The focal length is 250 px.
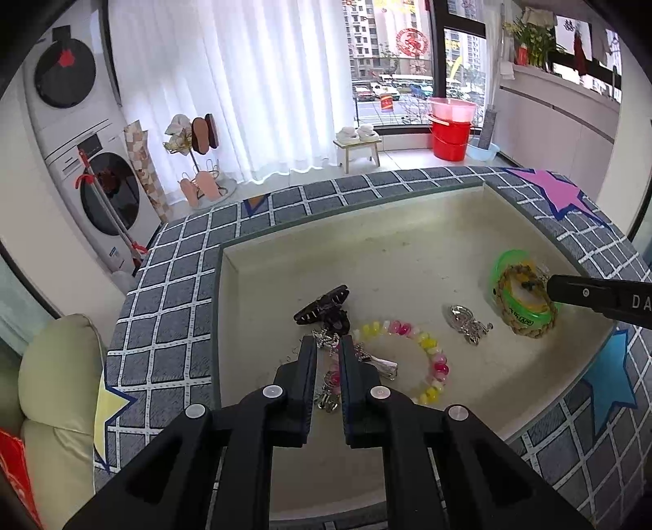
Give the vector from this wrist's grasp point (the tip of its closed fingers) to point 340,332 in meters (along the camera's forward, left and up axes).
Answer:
(0.034, -0.008, -0.001)

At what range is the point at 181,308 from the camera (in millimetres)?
208

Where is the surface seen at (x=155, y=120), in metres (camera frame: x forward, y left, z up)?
(1.182, 1.218, 1.113)

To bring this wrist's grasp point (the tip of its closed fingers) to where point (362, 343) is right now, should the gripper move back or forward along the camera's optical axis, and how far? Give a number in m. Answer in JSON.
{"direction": "forward", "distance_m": 0.026}

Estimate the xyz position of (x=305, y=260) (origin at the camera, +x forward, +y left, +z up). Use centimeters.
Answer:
(22.3, 2.0, 1.6)

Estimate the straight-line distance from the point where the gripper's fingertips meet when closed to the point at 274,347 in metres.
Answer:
0.056

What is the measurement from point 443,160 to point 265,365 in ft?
6.254

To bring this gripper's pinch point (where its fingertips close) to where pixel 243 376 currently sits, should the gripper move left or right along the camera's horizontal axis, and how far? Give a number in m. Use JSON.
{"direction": "left", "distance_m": 0.057}

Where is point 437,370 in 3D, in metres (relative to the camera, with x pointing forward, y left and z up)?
(0.137, -0.067, -0.057)

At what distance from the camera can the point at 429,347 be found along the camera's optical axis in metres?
0.148

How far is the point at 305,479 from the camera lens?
0.108m

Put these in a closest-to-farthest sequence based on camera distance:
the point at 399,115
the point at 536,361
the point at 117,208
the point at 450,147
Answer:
1. the point at 536,361
2. the point at 117,208
3. the point at 450,147
4. the point at 399,115

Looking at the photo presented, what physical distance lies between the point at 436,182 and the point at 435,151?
1.684m

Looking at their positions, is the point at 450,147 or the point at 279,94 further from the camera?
the point at 450,147

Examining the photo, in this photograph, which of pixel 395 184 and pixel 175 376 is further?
pixel 395 184

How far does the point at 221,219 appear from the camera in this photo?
301mm

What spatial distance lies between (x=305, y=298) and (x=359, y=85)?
1.836 metres

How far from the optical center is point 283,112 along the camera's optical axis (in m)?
1.353

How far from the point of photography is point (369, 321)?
17.3cm

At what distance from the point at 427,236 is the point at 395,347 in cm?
12.1

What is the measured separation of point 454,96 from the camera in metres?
1.431

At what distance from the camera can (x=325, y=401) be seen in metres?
0.137

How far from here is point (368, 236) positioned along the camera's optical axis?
232mm

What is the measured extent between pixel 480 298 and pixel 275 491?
0.195m

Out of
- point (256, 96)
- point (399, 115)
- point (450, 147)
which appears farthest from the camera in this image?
point (399, 115)

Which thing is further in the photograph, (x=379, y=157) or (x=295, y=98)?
(x=379, y=157)

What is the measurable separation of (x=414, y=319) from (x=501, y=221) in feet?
0.548
